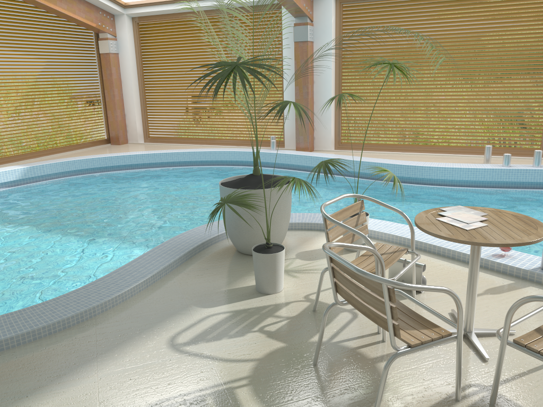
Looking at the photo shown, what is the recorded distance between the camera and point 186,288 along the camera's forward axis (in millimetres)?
3624

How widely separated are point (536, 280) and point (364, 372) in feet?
6.02

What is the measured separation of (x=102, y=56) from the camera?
11246 mm

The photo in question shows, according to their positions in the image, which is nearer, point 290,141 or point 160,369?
point 160,369

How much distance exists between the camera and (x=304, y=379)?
8.20ft

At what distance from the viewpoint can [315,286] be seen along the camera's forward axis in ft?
11.8

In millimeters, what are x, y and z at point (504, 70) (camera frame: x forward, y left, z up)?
(8561, -4233, 2418)

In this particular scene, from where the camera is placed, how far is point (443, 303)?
3.27 metres

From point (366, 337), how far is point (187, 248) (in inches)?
77.1

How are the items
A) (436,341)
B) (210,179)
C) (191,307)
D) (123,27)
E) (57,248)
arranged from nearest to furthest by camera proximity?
(436,341) < (191,307) < (57,248) < (210,179) < (123,27)

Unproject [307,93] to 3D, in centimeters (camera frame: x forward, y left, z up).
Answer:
(940, -73, 221)

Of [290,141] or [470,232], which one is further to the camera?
[290,141]

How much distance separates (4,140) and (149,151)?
8.03 meters

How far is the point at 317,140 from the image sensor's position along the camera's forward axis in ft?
32.4

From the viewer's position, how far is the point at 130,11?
11.0m

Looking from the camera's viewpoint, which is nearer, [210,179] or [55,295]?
[55,295]

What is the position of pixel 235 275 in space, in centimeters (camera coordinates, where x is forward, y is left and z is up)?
(384, 30, -59)

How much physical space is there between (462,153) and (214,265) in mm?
6618

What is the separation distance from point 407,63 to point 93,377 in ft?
27.8

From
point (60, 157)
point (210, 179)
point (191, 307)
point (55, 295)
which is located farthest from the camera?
point (60, 157)

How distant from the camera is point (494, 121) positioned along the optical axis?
8849 millimetres

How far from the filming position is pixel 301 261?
408cm

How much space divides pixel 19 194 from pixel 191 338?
6.35 meters
